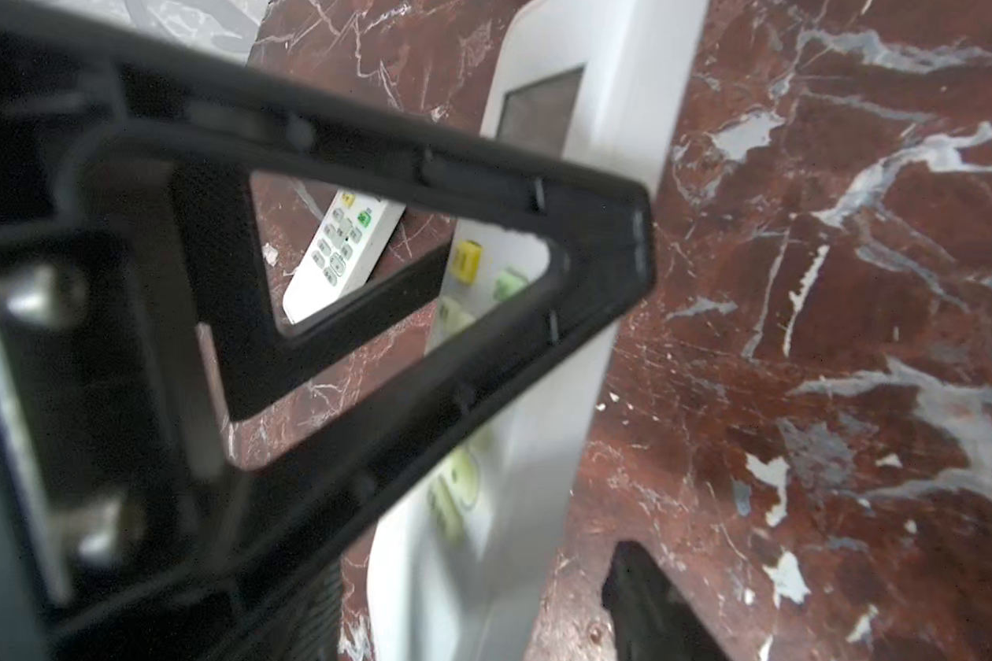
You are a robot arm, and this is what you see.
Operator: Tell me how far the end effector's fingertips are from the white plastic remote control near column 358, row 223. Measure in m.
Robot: 0.228 m
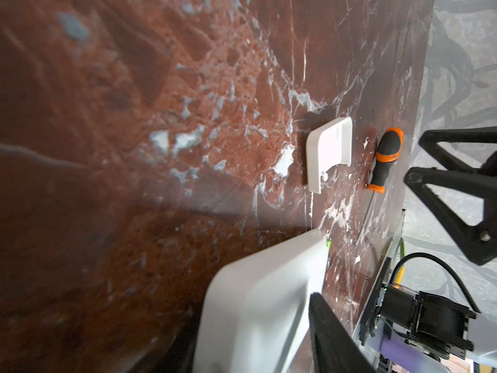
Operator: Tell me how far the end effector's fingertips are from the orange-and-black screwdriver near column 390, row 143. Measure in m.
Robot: 0.253 m
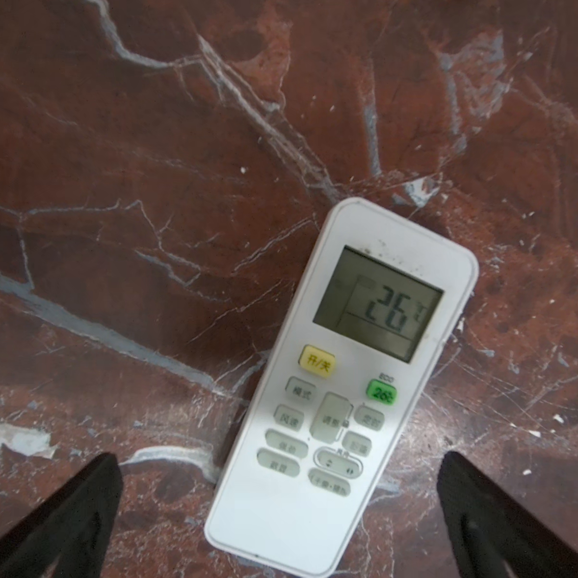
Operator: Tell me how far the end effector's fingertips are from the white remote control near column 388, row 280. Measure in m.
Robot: 0.067 m
